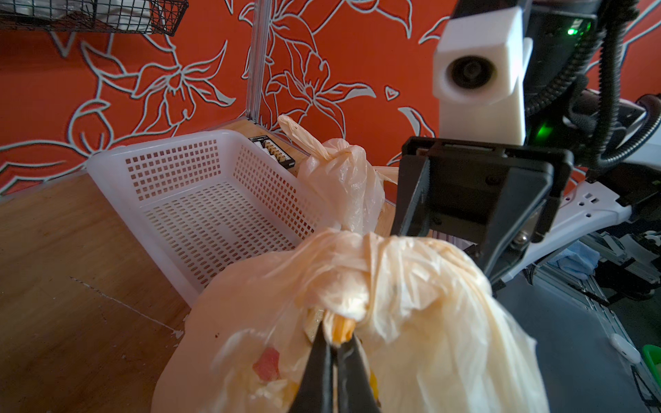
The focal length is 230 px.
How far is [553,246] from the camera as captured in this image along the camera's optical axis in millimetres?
398

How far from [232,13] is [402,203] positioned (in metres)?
0.73

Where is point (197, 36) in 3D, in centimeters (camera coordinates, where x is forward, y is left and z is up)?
(55.8, 32.3, 38.7)

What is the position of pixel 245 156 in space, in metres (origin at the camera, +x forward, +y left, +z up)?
(0.529, 0.193, 0.108)

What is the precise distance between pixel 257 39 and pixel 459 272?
0.85 metres

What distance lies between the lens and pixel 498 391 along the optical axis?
0.244ft

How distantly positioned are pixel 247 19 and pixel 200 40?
0.17m

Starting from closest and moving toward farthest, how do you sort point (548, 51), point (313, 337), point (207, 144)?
1. point (313, 337)
2. point (548, 51)
3. point (207, 144)

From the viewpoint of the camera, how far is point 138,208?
43.5cm

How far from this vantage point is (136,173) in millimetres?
412

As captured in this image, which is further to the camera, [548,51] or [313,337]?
[548,51]

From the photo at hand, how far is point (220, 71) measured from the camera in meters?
0.67

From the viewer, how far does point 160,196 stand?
1.514ft

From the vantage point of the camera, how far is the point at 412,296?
0.283 feet

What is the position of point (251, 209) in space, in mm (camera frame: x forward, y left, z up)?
(520, 175, -6)

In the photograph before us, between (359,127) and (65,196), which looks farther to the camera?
(359,127)

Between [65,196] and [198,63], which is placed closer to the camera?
[65,196]

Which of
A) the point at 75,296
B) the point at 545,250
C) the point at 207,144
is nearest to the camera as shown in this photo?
the point at 75,296

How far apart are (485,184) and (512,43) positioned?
79mm

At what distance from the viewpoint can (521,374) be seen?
2.95 inches

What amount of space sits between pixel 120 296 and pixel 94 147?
33.4cm

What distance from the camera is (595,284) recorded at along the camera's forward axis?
75.3cm

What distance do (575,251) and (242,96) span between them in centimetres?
120.4
